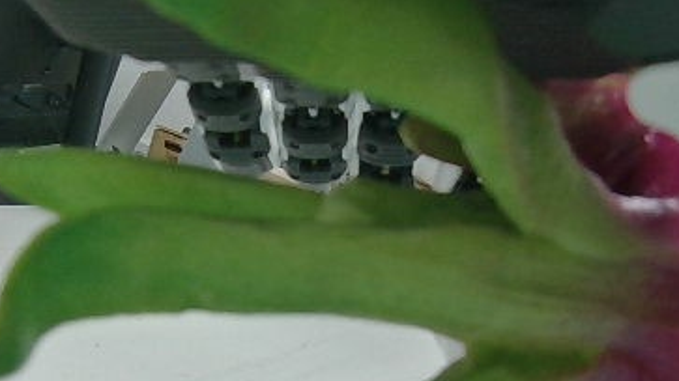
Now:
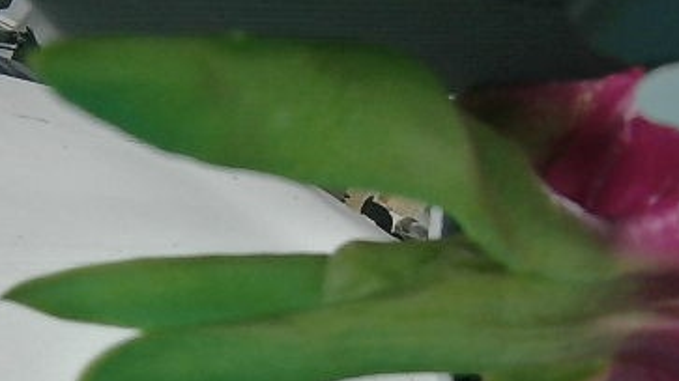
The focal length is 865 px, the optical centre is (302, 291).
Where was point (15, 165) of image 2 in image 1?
hidden
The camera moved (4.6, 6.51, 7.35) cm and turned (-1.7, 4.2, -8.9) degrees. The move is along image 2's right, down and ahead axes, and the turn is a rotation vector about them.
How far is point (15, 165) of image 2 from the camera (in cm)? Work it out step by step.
Match in image 1: hidden, so can't triangulate
Depth ~ 74.3 cm
